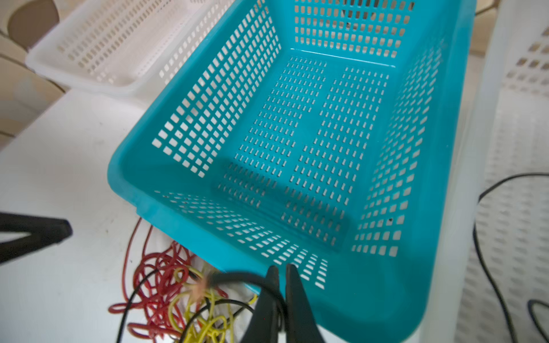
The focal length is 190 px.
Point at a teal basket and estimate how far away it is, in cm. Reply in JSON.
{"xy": [284, 157], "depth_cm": 26.6}
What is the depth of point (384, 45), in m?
0.282
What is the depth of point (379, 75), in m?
0.296
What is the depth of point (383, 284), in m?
0.122
